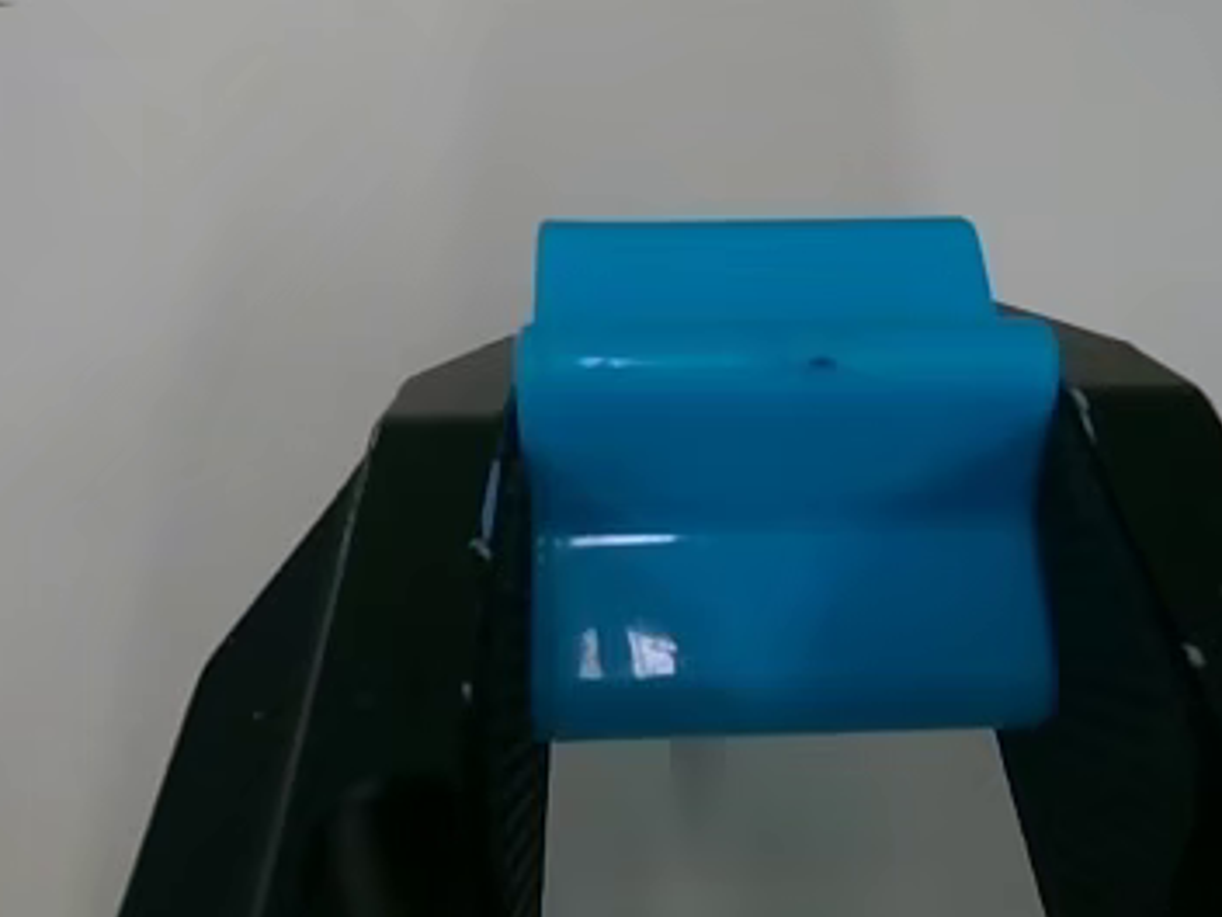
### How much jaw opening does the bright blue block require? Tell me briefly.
Around 0.029 metres across.

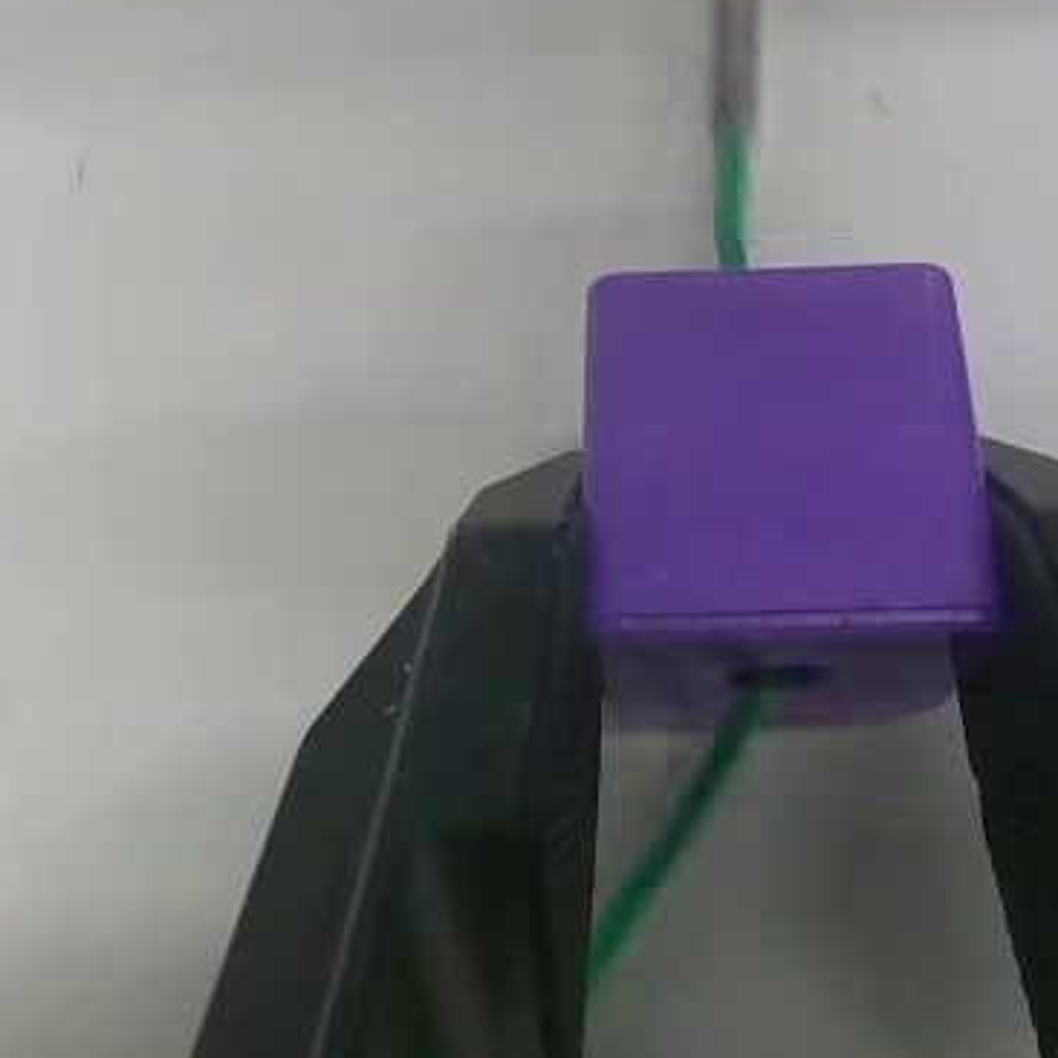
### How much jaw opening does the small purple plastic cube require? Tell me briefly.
Around 0.028 metres across.

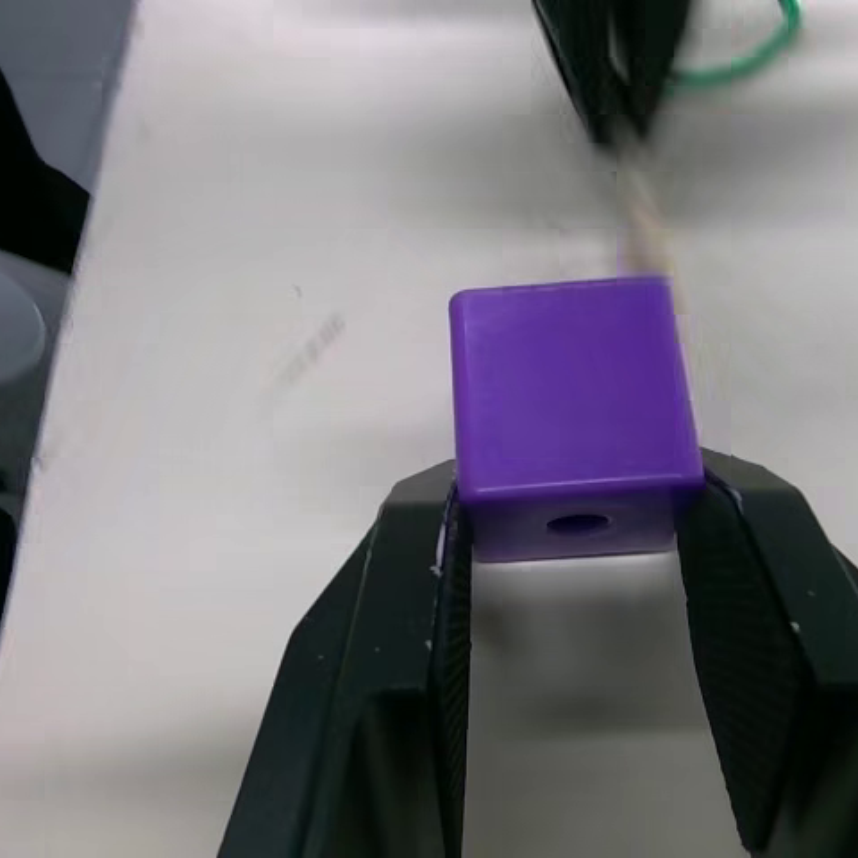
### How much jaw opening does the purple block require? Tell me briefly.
Around 0.027 metres across.

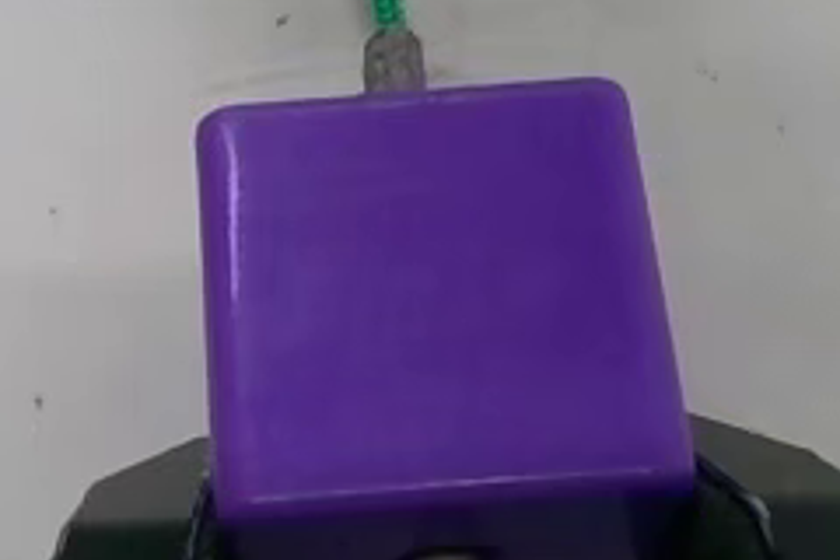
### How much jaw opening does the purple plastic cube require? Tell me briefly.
Around 0.028 metres across.

